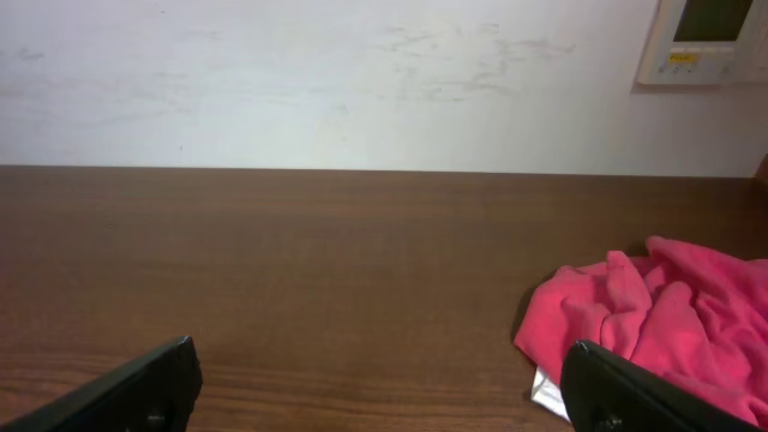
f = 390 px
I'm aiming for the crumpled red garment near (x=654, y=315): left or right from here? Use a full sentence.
The side of the gripper that the crumpled red garment is on is the right.
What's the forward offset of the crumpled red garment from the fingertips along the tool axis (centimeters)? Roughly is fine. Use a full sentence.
In the pointing direction, the distance still to close between the jaws and the crumpled red garment is 16 cm.
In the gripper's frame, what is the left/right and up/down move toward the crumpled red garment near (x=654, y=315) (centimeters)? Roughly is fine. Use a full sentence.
The gripper should go 20 cm to the right and 12 cm down.
